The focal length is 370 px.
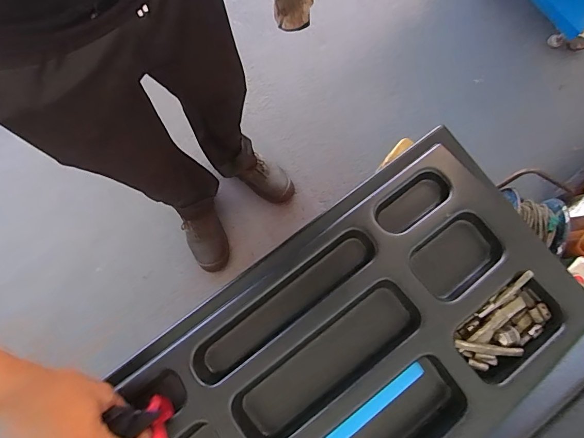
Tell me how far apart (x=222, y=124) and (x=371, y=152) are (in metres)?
0.581

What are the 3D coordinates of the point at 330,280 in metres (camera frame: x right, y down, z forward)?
(0.049, 0.077, 0.469)

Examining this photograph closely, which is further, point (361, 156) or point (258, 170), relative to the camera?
point (361, 156)

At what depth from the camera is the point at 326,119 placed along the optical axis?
132.7 cm

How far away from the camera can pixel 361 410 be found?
40.9 centimetres

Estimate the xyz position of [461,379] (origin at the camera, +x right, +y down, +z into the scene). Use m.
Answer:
(0.178, 0.168, 0.378)

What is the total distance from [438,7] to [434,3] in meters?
0.021

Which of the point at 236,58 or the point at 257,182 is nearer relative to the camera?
the point at 236,58

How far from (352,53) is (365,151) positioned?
0.407m

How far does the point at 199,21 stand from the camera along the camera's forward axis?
0.585m

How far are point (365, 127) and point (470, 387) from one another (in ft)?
3.561

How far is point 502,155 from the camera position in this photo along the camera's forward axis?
4.045 feet

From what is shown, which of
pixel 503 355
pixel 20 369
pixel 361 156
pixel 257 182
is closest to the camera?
pixel 20 369

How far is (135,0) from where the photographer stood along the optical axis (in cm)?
44.8

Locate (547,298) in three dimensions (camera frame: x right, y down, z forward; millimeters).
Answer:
(292, 91, 405)

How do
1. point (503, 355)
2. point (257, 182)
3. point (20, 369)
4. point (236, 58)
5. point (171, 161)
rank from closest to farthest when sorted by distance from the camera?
point (20, 369)
point (503, 355)
point (236, 58)
point (171, 161)
point (257, 182)

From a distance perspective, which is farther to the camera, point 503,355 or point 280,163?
point 280,163

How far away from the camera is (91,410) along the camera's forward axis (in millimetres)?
373

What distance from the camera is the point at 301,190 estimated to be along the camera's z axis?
48.65 inches

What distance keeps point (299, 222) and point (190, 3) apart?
30.16 inches

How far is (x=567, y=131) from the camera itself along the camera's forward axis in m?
1.271

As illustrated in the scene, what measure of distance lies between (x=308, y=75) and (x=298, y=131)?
22.7 cm

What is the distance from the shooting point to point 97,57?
18.91 inches
